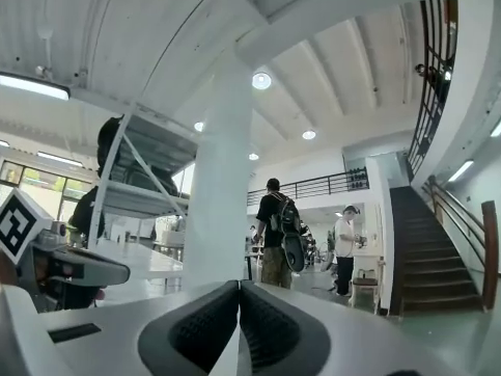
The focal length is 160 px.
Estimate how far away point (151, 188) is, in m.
0.85
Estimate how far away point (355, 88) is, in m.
3.87
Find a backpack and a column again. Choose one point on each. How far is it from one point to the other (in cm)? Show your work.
Backpack: pixel (288, 215), depth ≈ 176.3 cm
Column again: pixel (219, 182), depth ≈ 73.6 cm
Difference in the image plane ≈ 69.9 cm
Depth difference = 176.3 − 73.6 = 102.7 cm
Total distance = √(difference in the image plane² + depth difference²) = √(69.9² + 102.7²) = 124.2 cm
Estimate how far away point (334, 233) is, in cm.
238.7
